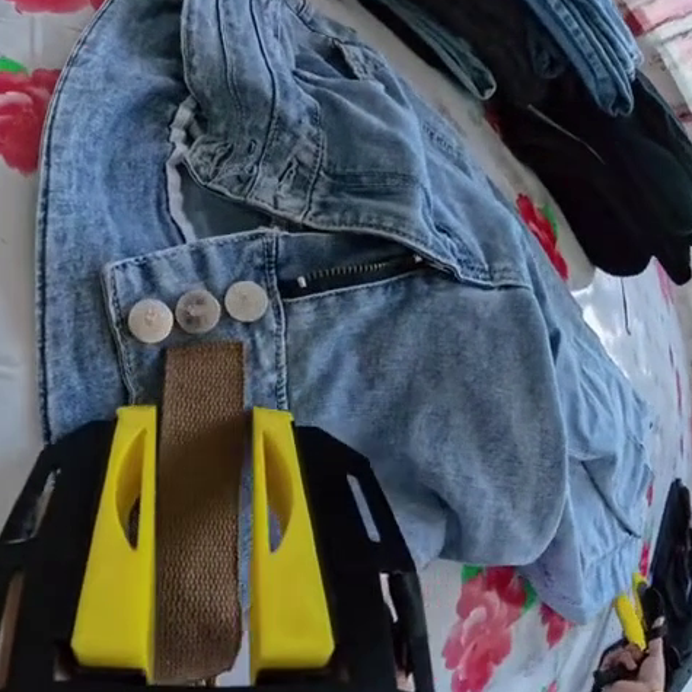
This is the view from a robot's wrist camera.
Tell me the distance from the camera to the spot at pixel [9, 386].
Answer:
0.165 m
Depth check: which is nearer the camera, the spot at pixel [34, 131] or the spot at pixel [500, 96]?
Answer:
The spot at pixel [34, 131]
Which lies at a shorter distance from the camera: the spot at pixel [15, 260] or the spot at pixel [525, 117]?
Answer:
The spot at pixel [15, 260]
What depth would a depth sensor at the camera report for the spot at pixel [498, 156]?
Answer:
0.662 m
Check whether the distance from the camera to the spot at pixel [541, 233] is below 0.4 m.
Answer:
No
